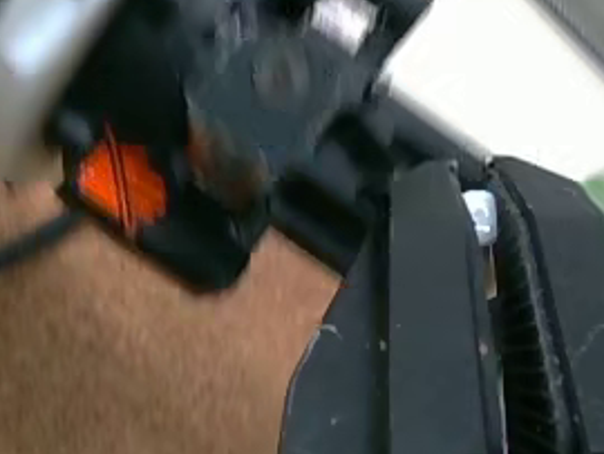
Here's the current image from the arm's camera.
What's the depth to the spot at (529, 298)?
~7.2 cm
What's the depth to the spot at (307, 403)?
~6.7 cm
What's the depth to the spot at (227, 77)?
~11.4 cm
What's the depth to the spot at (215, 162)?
~11.6 cm
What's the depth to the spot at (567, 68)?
~49.4 cm
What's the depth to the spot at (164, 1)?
~11.5 cm
